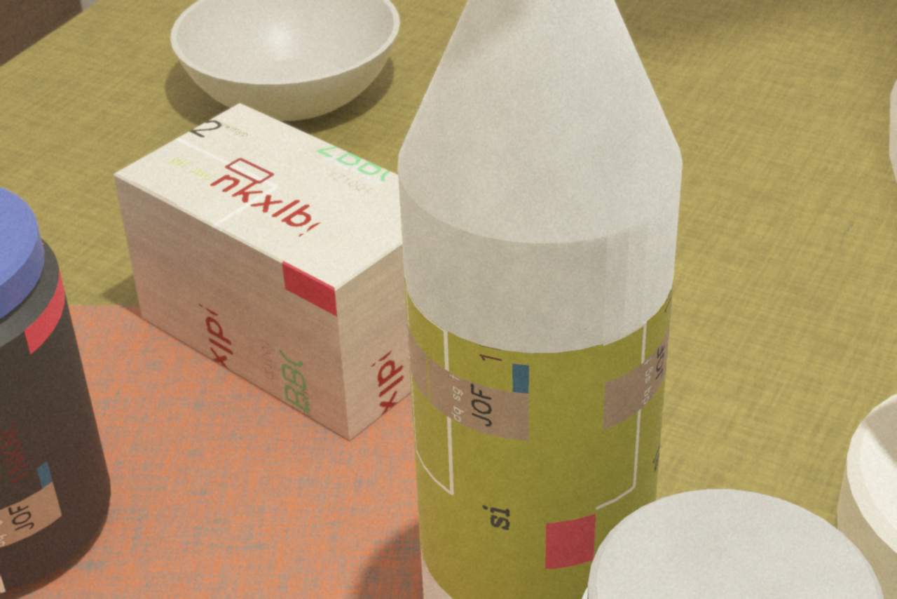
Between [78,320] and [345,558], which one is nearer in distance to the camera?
[345,558]

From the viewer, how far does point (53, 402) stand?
0.49 metres

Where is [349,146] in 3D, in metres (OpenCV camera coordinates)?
(-0.050, -0.078, 0.755)

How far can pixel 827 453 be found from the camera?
571 mm

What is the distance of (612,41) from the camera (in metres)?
0.36

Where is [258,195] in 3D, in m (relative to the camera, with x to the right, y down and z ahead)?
(-0.075, -0.041, 0.585)

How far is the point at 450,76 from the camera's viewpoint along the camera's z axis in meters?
0.37

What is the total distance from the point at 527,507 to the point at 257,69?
0.45m

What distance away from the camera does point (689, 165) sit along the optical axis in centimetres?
73.2

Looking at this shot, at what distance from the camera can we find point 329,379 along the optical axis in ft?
1.87

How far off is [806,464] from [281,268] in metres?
0.21

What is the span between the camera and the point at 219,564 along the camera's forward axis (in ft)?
1.75

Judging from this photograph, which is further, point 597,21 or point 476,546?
point 476,546

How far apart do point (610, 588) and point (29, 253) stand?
22.3 cm

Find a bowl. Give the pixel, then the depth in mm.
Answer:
[285, 52], 820 mm

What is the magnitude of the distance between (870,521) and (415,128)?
22.3 cm

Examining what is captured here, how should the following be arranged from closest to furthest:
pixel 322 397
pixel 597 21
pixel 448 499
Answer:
1. pixel 597 21
2. pixel 448 499
3. pixel 322 397

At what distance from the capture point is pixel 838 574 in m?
0.36
